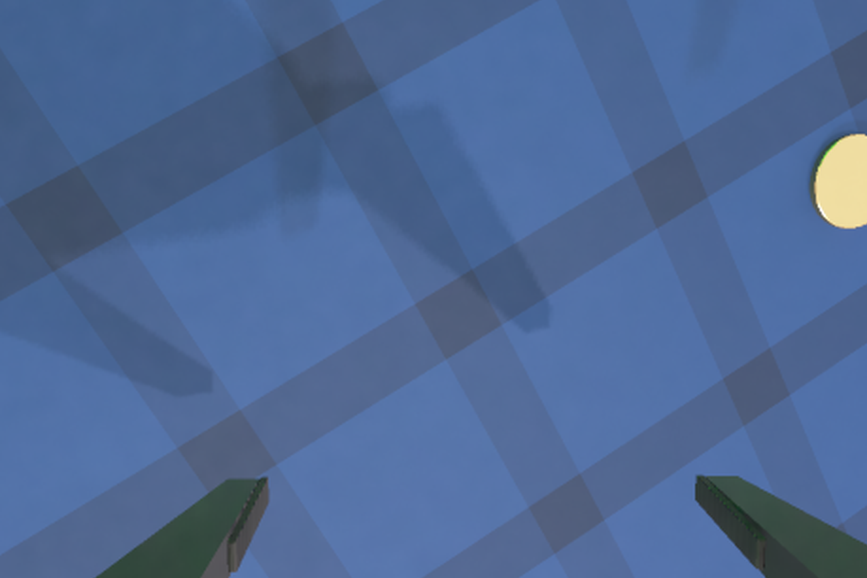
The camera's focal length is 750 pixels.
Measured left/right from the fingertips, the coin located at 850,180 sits 8 centimetres right.
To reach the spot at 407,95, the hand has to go left.
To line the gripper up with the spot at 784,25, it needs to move 7 centimetres right.
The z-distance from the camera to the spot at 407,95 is 14 centimetres.
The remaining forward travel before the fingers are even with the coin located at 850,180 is 5 centimetres.
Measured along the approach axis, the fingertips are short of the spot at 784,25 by 5 centimetres.
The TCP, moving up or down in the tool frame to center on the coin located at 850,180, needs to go 5 centimetres up.
